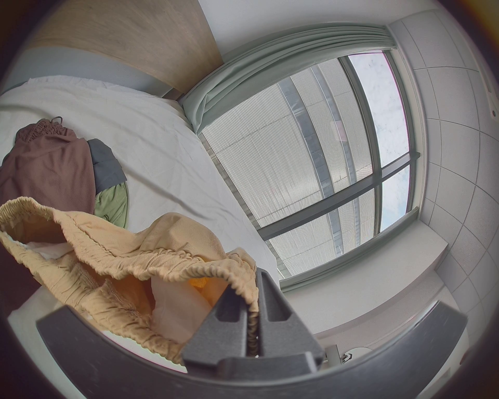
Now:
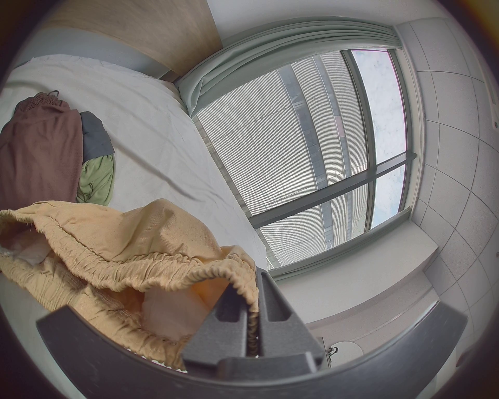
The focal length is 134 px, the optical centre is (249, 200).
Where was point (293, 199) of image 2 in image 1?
[301, 208]
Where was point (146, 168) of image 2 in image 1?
[159, 192]
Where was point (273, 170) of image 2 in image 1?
[279, 180]
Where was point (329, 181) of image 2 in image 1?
[334, 186]
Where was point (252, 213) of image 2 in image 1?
[260, 224]
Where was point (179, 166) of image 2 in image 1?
[189, 185]
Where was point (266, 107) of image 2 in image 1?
[269, 119]
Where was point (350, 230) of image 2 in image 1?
[359, 234]
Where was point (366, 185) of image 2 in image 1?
[372, 189]
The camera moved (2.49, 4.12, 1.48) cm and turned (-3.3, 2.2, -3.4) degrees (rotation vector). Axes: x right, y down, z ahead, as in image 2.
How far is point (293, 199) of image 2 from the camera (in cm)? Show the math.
In image 1: (301, 208)
Lens distortion: small
Without the rotation = (301, 208) rotated by (3.3, -2.2, 3.4) degrees = (295, 203)
Parallax in y = 203 - 199 = 4 px, too small to triangulate
Depth ≈ 149.1 cm
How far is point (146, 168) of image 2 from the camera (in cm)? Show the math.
In image 1: (159, 192)
Lens distortion: too large to triangulate
Depth ≈ 40.2 cm
